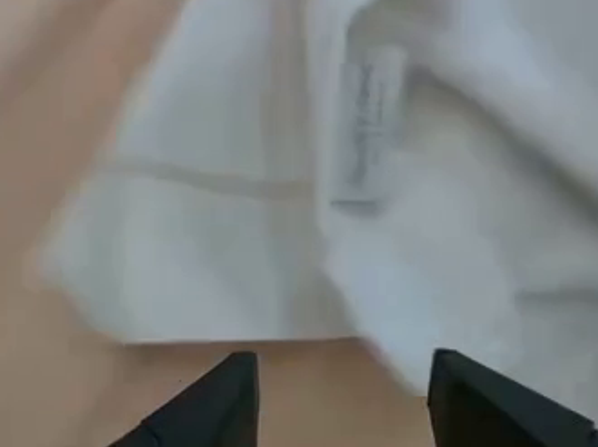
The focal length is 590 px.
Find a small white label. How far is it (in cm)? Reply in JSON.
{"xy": [370, 102], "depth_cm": 20.1}
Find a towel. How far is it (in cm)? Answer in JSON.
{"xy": [482, 152], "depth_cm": 19.9}
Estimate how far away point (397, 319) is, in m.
0.183
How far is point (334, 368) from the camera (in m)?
0.184
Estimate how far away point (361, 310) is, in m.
0.182
